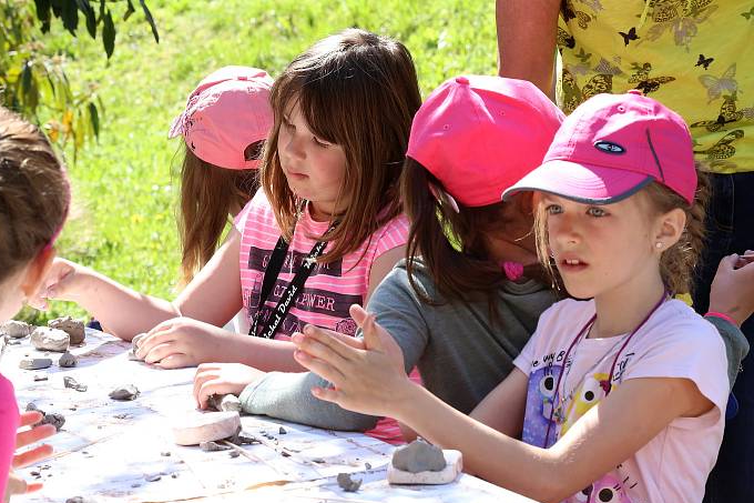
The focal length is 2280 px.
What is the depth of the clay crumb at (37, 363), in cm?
312.0
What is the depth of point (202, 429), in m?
2.706
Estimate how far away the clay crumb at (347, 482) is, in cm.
252.5
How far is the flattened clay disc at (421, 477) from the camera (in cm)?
253.5
